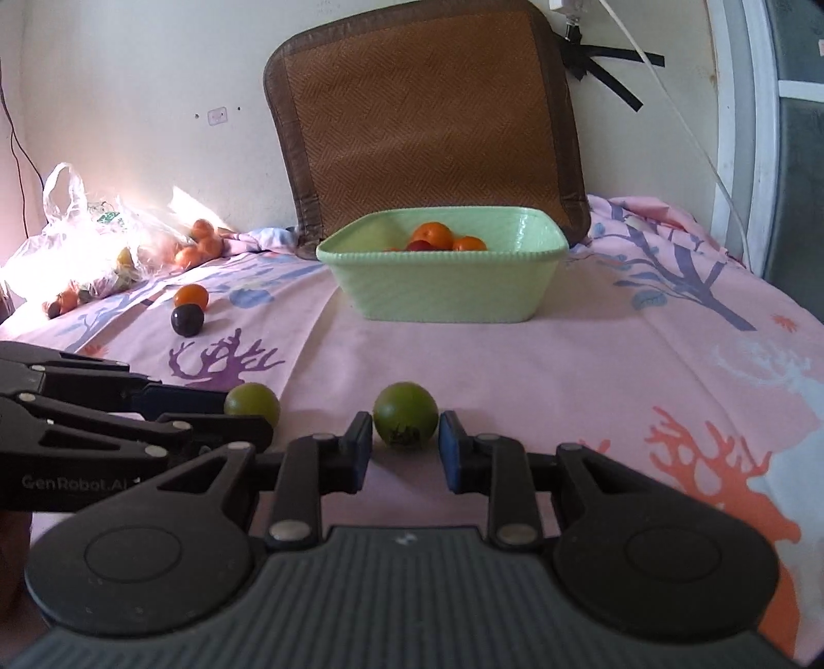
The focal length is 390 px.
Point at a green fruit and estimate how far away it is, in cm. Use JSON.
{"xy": [405, 412], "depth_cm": 14.2}
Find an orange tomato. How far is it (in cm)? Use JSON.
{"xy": [436, 233], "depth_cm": 34.8}
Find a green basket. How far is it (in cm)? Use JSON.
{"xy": [499, 284], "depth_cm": 23.2}
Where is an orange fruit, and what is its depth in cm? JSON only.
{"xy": [193, 294], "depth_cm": 31.3}
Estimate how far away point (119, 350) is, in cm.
27.4
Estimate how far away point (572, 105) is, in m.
0.407
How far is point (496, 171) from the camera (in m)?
0.447
